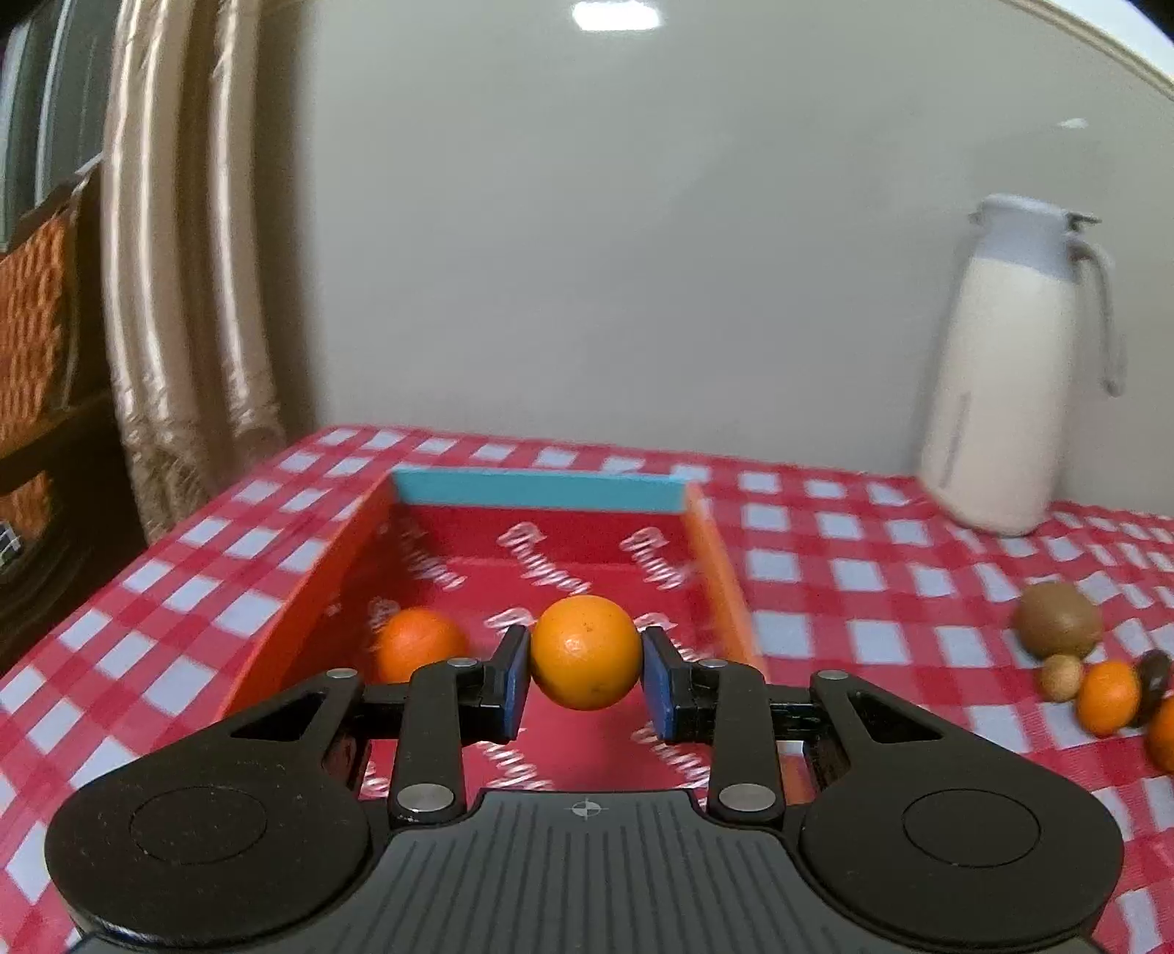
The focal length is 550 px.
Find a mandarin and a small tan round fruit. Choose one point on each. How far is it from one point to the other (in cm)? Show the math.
Mandarin: pixel (585, 643), depth: about 12.9 cm
Small tan round fruit: pixel (1049, 617), depth: about 20.8 cm
Offset in the image plane: about 24.6 cm
Depth offset = 20.8 - 12.9 = 7.9 cm
Straight-line distance = sqrt(offset in the image plane^2 + depth offset^2) = sqrt(24.6^2 + 7.9^2) = 25.8 cm
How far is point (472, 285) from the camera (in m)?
0.480
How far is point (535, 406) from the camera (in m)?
0.521
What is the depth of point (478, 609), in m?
0.269
